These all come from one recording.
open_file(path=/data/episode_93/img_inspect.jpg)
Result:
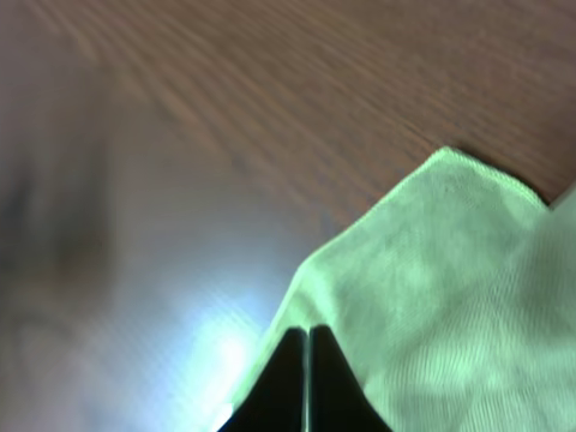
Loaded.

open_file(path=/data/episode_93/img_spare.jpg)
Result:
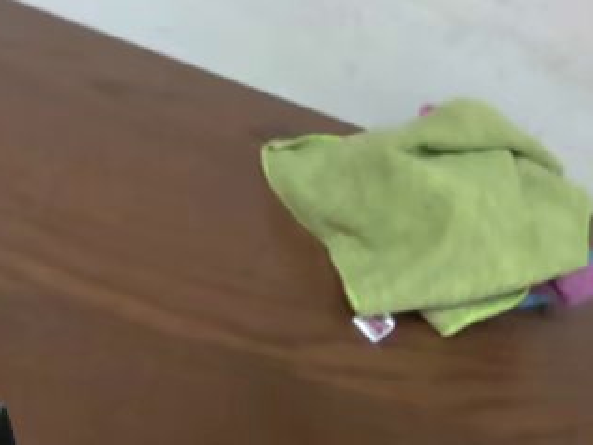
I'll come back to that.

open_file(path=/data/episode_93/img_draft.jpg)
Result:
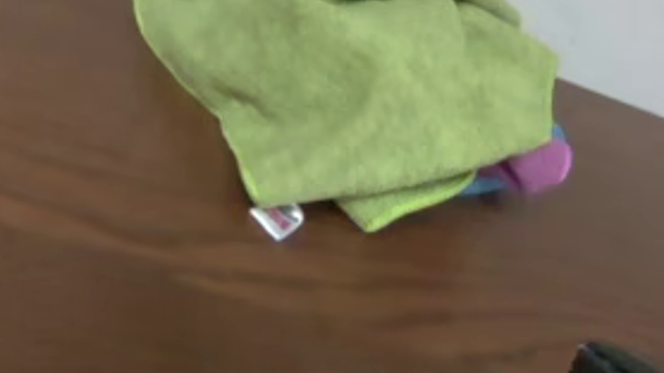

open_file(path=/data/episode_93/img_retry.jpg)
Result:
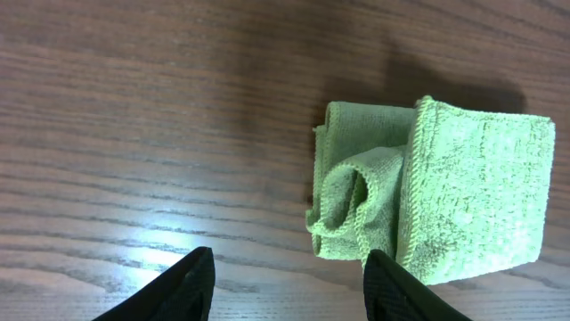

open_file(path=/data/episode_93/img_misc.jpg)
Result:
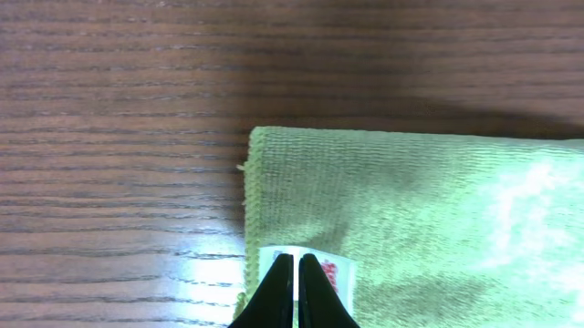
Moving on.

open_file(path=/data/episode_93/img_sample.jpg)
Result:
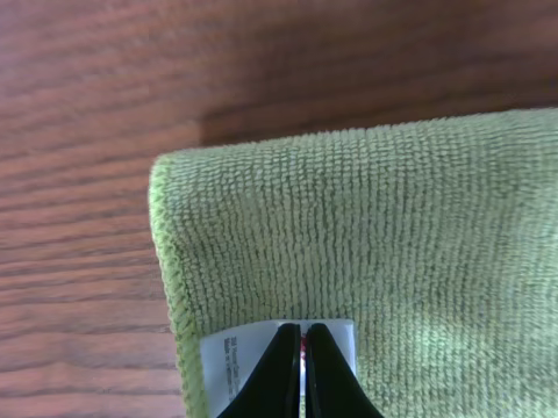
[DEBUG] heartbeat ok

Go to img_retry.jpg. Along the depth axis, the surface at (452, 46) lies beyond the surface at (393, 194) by 4.4 centimetres.
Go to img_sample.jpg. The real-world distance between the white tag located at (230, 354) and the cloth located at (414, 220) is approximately 6.2 centimetres.
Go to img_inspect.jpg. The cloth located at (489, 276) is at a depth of 20.9 centimetres.
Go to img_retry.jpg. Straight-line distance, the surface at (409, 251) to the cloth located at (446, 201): 3.8 centimetres.
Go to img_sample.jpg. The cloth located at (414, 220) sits 9.3 centimetres from the camera.
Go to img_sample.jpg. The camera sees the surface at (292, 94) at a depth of 10.4 centimetres.
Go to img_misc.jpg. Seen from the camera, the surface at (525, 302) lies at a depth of 12.5 centimetres.
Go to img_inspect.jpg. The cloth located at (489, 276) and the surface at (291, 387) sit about 18.3 centimetres from each other.
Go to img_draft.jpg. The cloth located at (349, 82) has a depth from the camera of 39.2 centimetres.
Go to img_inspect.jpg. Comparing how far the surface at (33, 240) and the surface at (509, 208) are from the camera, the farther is the surface at (33, 240).
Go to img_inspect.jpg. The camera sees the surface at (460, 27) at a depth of 24.3 centimetres.
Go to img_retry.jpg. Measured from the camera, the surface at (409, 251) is 14.2 centimetres away.
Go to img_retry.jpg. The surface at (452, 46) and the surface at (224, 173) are 17.3 centimetres apart.
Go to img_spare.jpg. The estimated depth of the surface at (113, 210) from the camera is 38.9 centimetres.
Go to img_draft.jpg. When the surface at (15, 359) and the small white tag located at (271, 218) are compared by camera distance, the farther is the small white tag located at (271, 218).
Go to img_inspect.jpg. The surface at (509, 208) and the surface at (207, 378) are 22.6 centimetres apart.
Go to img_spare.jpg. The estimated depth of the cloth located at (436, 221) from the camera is 38.6 centimetres.
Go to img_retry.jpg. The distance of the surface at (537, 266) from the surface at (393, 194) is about 18.8 centimetres.
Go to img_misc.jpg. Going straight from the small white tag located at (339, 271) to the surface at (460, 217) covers 5.3 centimetres.
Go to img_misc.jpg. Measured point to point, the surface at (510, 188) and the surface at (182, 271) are 14.0 centimetres apart.
